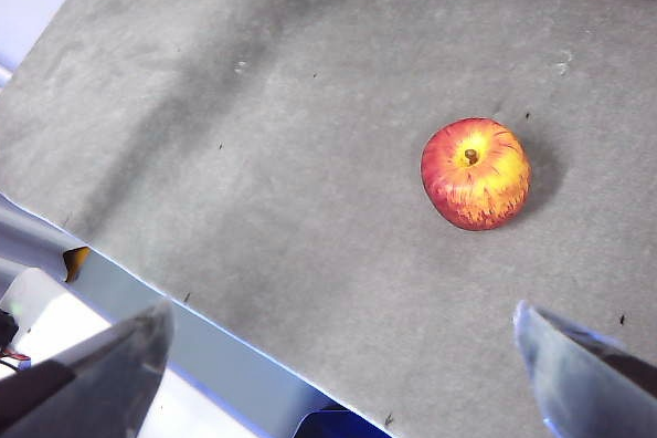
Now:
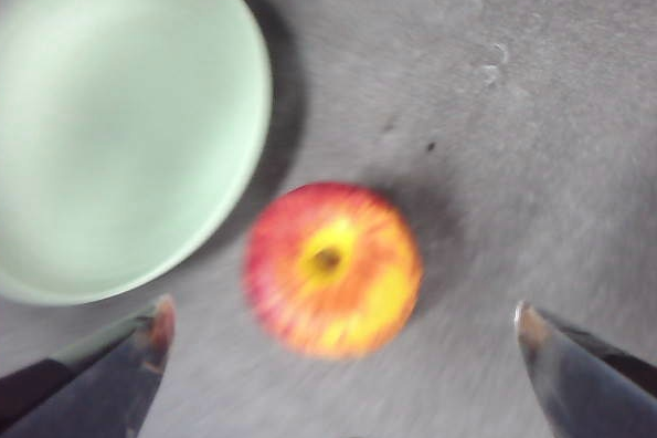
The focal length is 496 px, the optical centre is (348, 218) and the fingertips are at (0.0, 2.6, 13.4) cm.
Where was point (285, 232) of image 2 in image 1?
[444, 144]
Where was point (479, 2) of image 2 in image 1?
[548, 30]
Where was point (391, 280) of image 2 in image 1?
[512, 157]
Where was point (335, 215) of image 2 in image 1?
[472, 131]
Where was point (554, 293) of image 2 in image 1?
[624, 184]
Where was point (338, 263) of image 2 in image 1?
[478, 157]
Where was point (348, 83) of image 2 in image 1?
[467, 89]
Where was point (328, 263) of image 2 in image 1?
[471, 158]
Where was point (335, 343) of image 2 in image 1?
[481, 192]
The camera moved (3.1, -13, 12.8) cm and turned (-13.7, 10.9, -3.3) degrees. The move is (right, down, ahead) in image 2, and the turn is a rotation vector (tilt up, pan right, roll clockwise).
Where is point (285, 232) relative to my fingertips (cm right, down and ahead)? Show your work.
Same point in image 1: (444, 144)
Lens distortion: small
Corrected for the turn = (444, 144) rotated by (13.7, -10.9, 3.3) degrees = (359, 22)
Disparity in y = 22 − 232 = -210 px
Pixels from centre = 22 − 218 = -196 px
Depth = (focal length × move down − pixels from centre × move ahead) ÷ disparity = (496 × (-13) − (-196) × 12.8) ÷ (-210) = (-6448 − (-2508.8)) ÷ (-210) = -3939.2 ÷ (-210) = 18.8 cm
Right of the camera = (x − centre x) × depth ÷ focal length = (285 − 348) × 18.8 ÷ 496 = -2.4 cm
Down from the camera = (y − centre y) × depth ÷ focal length = (232 − 218) × 18.8 ÷ 496 = 0.5 cm
From the fingertips = (right, down, depth) − fingertips = (-2.4, 0.5, 18.8) − (0.0, 2.6, 13.4) = (-2.4, -2.1, 5.4) cm
Between the fingers? no
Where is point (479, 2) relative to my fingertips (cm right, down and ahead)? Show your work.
Same point in image 1: (548, 30)
Lens distortion: small
Corrected for the turn = (548, 30) rotated by (13.7, -10.9, 3.3) degrees = (477, -94)
Disparity in y = -94 − 2 = -96 px
Pixels from centre = -94 − 218 = -312 px
Depth = (focal length × move down − pixels from centre × move ahead) ÷ disparity = (496 × (-13) − (-312) × 12.8) ÷ (-96) = (-6448 − (-3993.6)) ÷ (-96) = -2454.4 ÷ (-96) = 25.6 cm
Right of the camera ≈ 6.7 cm
Down from the camera ≈ -11.0 cm
From the fingertips = (right, down, depth) − fingertips = (6.7, -11.0, 25.6) − (0.0, 2.6, 13.4) = (6.7, -13.6, 12.2) cm
Between the fingers? no
